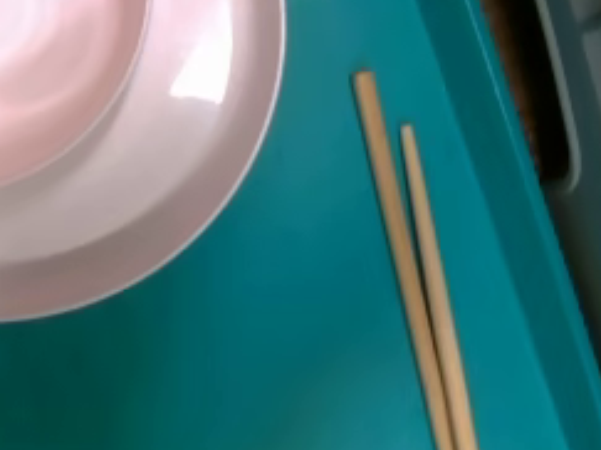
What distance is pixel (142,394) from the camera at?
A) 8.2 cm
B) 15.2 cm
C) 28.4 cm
C

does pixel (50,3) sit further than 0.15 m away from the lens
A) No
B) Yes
B

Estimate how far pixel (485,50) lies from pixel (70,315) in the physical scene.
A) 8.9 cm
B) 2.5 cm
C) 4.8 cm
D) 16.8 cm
D

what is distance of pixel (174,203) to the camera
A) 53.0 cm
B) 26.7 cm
B

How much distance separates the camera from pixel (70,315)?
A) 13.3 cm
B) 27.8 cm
B

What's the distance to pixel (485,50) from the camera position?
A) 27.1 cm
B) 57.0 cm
A

